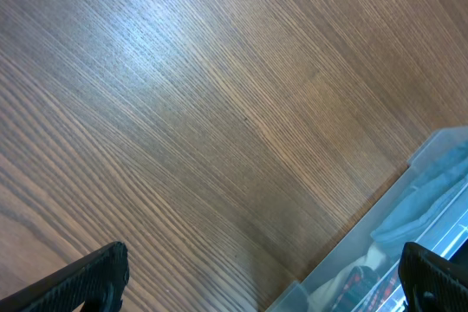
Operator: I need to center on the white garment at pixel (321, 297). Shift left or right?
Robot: right
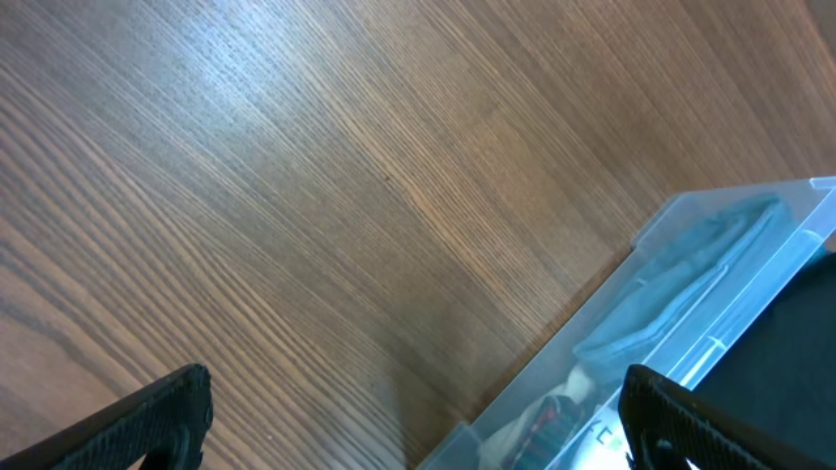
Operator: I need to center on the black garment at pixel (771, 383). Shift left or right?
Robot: right
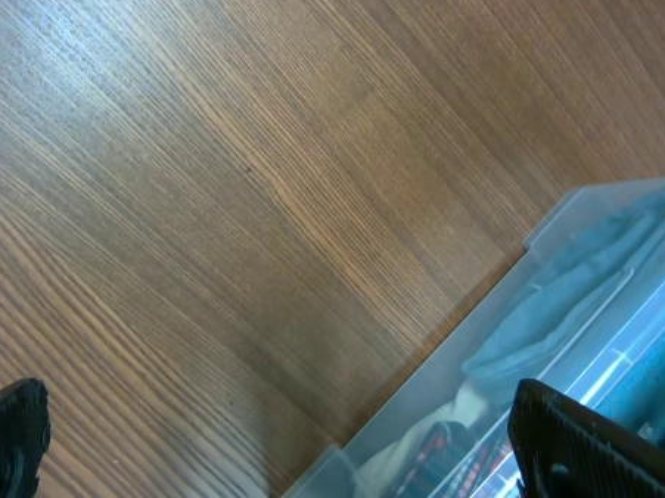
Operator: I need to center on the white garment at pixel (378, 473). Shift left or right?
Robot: right
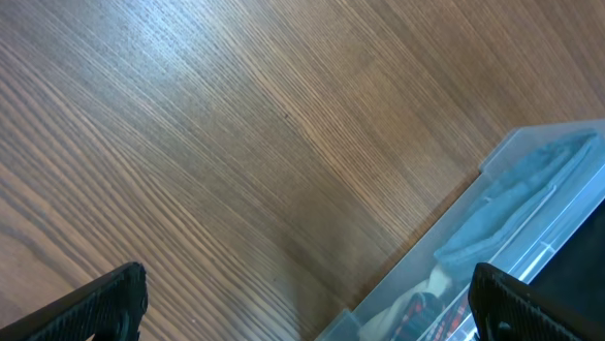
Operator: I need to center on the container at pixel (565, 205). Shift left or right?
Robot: right
